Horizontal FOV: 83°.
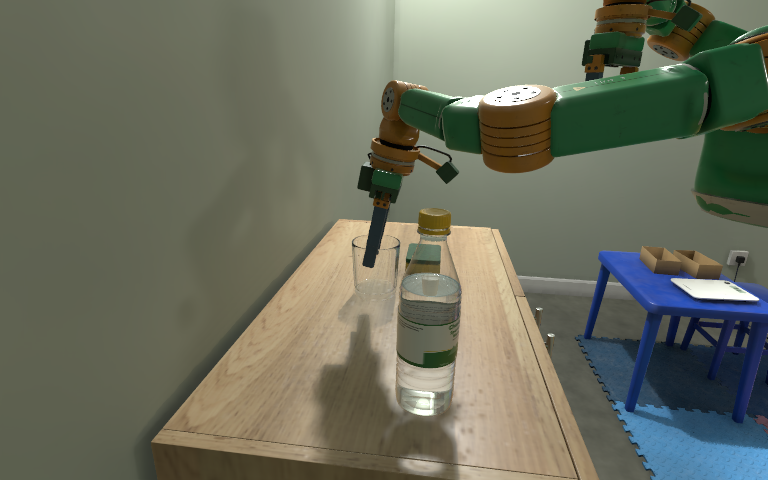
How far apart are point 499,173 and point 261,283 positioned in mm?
1978

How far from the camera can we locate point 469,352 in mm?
576

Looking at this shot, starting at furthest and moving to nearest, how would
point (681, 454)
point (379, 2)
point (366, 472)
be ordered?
point (379, 2) > point (681, 454) > point (366, 472)

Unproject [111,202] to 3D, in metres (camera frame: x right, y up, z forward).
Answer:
(-0.236, 0.032, 0.376)

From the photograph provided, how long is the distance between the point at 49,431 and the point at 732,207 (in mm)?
681

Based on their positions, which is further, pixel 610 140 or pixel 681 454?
pixel 681 454

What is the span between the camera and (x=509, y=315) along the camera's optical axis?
26.60 inches

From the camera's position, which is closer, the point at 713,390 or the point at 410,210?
the point at 713,390

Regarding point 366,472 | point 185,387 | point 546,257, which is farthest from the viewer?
point 546,257

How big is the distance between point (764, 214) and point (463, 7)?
209.8 cm

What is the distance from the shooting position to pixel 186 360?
1.669 ft

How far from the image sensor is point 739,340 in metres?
1.985

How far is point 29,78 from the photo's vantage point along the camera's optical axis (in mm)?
295

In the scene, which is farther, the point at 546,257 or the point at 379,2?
the point at 546,257

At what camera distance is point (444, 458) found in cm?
40.7

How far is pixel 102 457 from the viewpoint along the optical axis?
0.384 metres

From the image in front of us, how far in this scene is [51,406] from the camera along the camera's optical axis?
0.329 m

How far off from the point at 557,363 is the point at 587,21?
65.65 inches

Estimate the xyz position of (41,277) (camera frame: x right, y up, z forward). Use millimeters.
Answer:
(-247, -27, 313)

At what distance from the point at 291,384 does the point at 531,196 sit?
2.213 metres

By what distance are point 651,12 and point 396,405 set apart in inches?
23.48

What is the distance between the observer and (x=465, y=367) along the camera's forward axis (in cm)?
54.4

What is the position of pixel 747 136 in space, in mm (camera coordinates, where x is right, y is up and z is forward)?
(389, 111, 465)
